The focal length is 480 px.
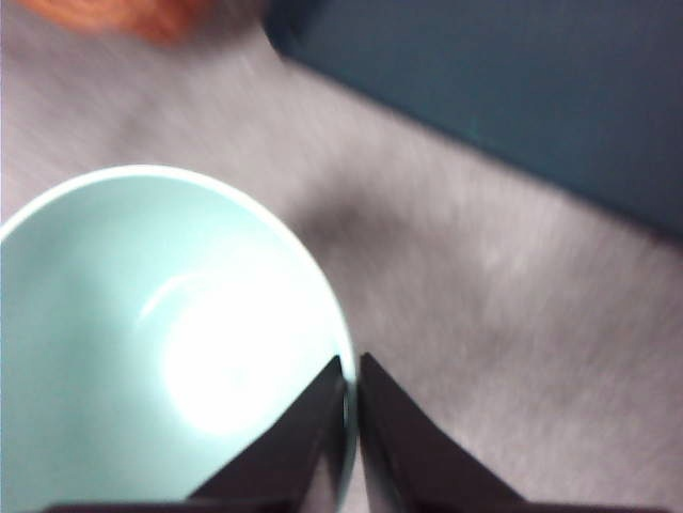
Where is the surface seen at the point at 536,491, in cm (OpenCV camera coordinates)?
(7.1, 9.0, 18.4)

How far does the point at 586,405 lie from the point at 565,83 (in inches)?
5.43

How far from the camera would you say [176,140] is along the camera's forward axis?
0.253 meters

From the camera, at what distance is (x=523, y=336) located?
198 millimetres

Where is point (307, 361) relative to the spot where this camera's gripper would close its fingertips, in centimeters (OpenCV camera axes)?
(-1.5, 0.6, 3.8)

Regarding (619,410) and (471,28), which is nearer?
(619,410)

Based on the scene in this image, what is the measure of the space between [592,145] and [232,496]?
0.201 metres

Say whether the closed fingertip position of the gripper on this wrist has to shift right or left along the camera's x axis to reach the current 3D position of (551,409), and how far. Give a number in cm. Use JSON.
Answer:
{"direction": "right", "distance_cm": 7.8}

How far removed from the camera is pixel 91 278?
159 millimetres

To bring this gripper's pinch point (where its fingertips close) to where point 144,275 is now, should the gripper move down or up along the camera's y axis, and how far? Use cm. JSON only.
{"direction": "up", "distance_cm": 2.3}

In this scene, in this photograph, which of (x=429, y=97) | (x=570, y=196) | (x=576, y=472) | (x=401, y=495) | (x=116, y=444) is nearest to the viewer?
(x=401, y=495)

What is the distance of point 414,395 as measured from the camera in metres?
0.200

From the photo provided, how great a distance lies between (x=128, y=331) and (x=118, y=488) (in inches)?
2.01

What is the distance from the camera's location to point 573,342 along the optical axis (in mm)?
194

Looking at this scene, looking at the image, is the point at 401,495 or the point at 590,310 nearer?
the point at 401,495

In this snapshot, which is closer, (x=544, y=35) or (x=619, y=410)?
(x=619, y=410)

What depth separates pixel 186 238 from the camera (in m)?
0.156

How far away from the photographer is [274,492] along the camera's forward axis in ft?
0.225

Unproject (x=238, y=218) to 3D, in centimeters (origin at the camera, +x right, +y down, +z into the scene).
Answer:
(-3.2, -1.0, 13.8)

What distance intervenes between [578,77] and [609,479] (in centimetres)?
16.7

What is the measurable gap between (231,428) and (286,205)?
0.106 metres

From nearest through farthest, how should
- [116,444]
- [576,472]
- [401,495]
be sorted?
1. [401,495]
2. [116,444]
3. [576,472]

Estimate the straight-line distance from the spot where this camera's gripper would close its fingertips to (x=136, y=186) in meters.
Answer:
0.074

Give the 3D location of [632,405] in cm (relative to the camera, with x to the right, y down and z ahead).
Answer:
(10.8, 5.7, 18.4)

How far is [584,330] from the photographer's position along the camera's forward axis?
0.194 meters

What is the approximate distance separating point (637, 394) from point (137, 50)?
0.299 meters

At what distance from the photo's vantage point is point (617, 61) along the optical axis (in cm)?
21.4
